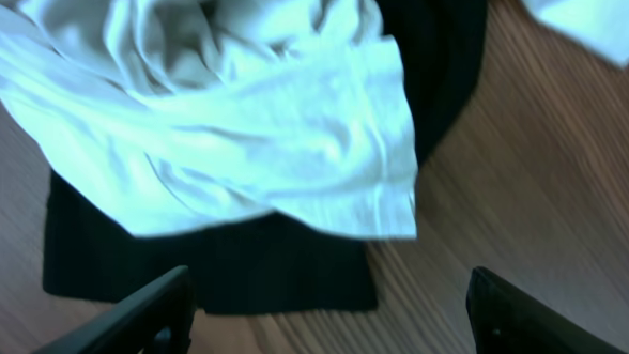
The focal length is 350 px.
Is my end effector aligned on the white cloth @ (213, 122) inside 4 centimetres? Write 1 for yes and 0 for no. 0
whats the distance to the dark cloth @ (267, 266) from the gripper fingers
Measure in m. around 0.138 metres
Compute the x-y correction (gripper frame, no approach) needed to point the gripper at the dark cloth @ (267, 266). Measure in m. left 0.042 metres and down 0.086 metres
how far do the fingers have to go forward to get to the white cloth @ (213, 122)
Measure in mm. around 79 millimetres
